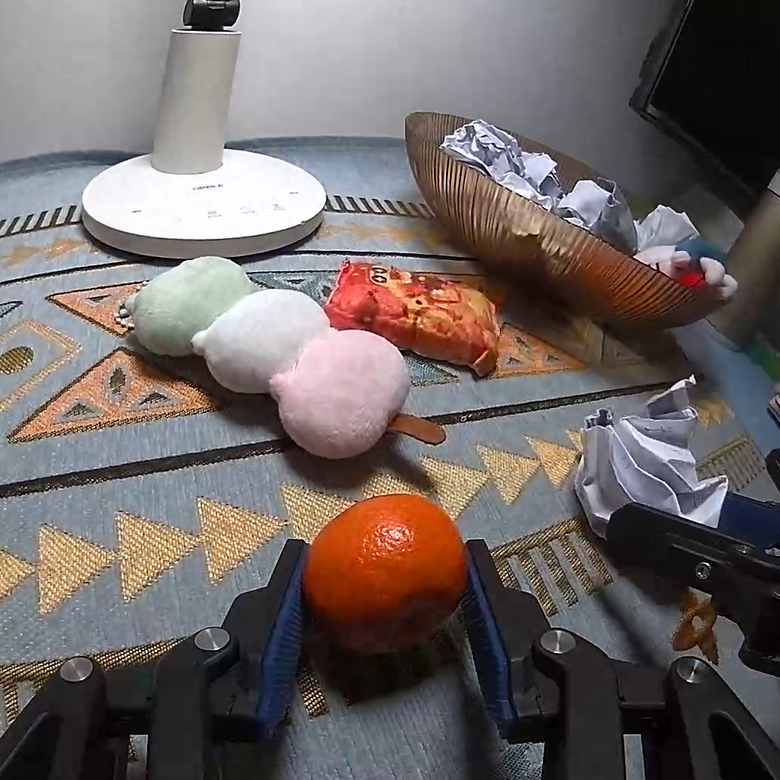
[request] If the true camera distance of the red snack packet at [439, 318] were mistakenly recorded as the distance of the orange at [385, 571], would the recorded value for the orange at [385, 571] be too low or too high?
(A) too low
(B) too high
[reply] (B)
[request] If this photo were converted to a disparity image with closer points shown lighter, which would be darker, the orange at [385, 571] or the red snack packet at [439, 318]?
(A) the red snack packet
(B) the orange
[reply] (A)
